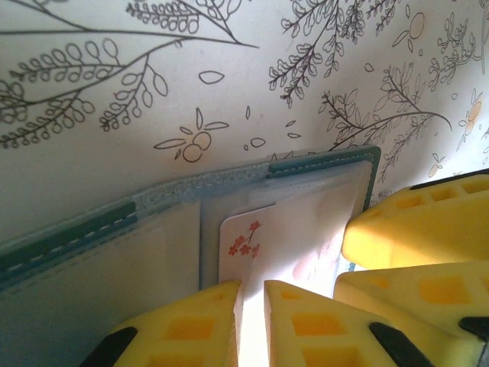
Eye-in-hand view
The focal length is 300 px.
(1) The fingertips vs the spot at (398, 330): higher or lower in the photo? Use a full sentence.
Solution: The fingertips are higher in the photo.
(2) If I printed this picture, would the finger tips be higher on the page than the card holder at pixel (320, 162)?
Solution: No.
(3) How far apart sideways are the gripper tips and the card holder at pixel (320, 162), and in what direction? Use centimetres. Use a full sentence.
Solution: The left/right gap between the gripper fingers and the card holder at pixel (320, 162) measures 2.4 cm right.
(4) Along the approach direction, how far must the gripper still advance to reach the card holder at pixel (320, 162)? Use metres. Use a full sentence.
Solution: Counting only the direction the gripper points, the card holder at pixel (320, 162) is ahead of the jaw tips by 0.028 m.
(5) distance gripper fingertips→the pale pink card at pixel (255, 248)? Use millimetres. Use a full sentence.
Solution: The distance from the fingertips to the pale pink card at pixel (255, 248) is 15 mm.
